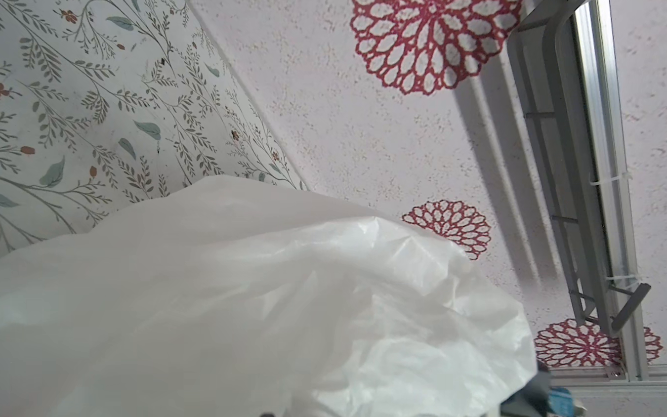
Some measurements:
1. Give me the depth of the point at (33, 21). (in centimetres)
approximately 27.1 cm
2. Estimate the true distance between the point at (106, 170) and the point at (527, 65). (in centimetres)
approximately 44.4 cm
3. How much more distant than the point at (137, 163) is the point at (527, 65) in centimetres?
approximately 8.2 cm
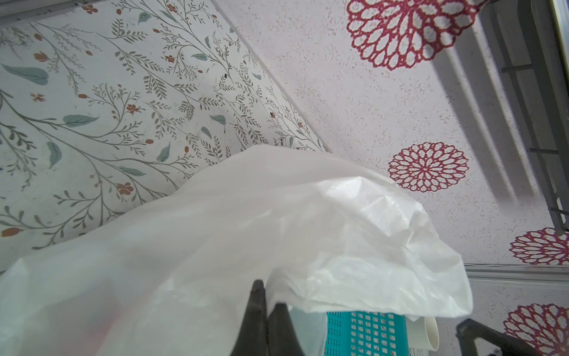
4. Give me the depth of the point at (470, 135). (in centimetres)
approximately 44.1 cm
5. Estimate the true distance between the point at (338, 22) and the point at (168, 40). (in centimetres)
approximately 32.5 cm
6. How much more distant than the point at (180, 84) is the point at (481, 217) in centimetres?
approximately 23.3 cm
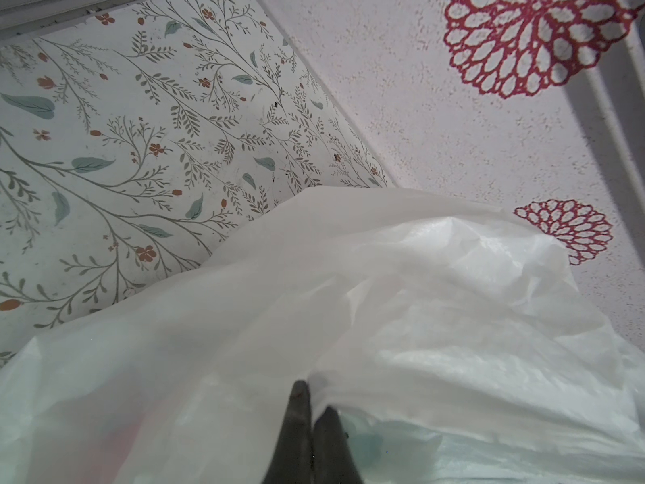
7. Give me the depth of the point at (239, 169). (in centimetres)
approximately 33.5 cm
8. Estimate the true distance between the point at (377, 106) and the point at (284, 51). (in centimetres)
approximately 18.4 cm
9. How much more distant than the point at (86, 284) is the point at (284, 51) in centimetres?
approximately 22.1 cm
